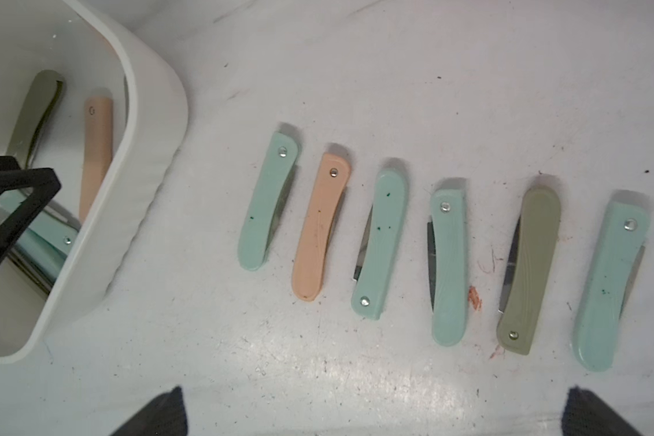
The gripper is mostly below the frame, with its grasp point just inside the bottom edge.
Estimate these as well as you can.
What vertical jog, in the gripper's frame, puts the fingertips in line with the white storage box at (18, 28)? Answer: It's 6.1 centimeters up in the gripper's frame.
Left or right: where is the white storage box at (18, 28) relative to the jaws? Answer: Left!
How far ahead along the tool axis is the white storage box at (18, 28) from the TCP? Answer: Still 24.6 centimeters.
